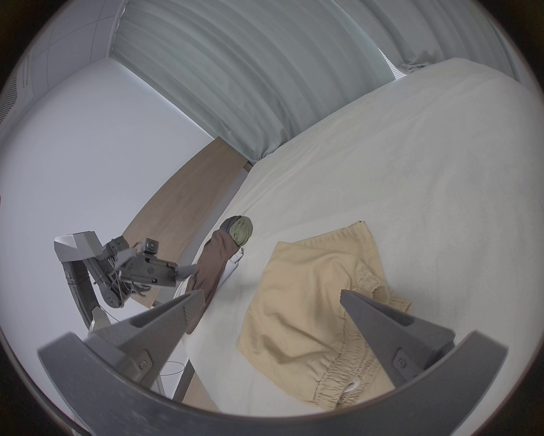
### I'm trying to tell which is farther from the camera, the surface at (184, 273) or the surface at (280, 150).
surface at (280, 150)

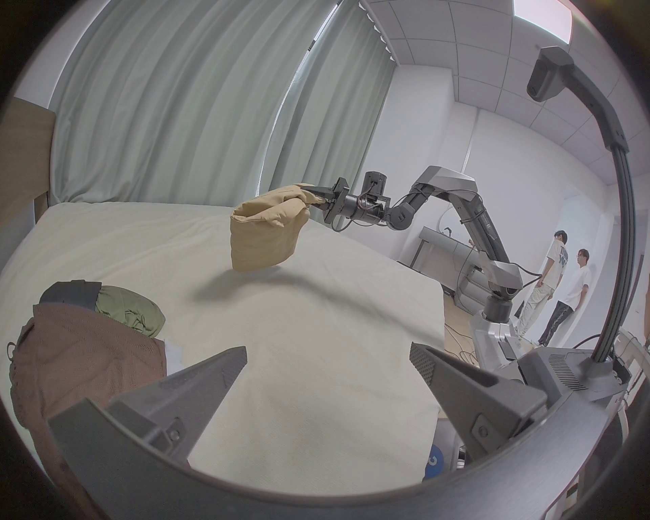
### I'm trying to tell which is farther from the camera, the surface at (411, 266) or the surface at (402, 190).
surface at (411, 266)

